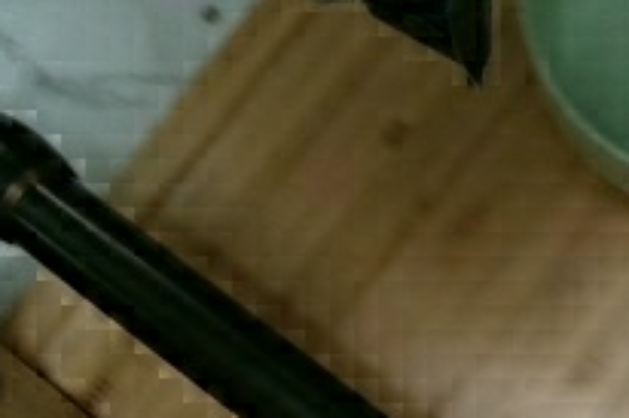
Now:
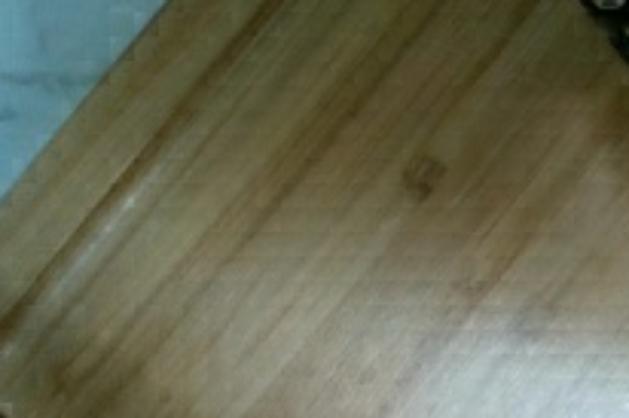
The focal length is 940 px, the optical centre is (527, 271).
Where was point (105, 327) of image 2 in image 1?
[193, 225]
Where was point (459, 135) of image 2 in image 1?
[415, 110]
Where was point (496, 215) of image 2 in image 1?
[437, 160]
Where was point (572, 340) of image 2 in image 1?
[483, 240]
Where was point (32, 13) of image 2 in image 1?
[155, 38]
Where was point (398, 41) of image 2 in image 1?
[378, 51]
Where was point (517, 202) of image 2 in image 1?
[451, 152]
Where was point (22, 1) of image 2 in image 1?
[150, 30]
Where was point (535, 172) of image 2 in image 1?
[463, 133]
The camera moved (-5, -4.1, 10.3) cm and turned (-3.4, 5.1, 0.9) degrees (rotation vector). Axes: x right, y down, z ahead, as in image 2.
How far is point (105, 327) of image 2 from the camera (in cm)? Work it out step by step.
In image 1: (193, 225)
Lens distortion: small
Corrected for the turn = (193, 225) rotated by (3.4, -5.1, -0.9) degrees = (92, 172)
Parallax in y = 172 - 327 = -155 px
Pixels from centre = 172 - 271 = -99 px
Depth = (focal length * move down - pixels from centre * move ahead) / parallax = (940 * (-4.1) - (-99) * 10.3) / (-155) = (-3854 - (-1019.7)) / (-155) = -2834.3 / (-155) = 18.3 cm
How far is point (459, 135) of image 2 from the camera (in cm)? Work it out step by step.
In image 1: (415, 110)
Lens distortion: small
Corrected for the turn = (415, 110) rotated by (3.4, -5.1, -0.9) degrees = (324, 52)
Parallax in x = 324 - 459 = -135 px
Pixels from centre = 324 - 527 = -203 px
Depth = (focal length * move right - pixels from centre * move ahead) / parallax = (940 * (-5) - (-203) * 10.3) / (-135) = (-4700 - (-2090.9)) / (-135) = -2609.1 / (-135) = 19.3 cm
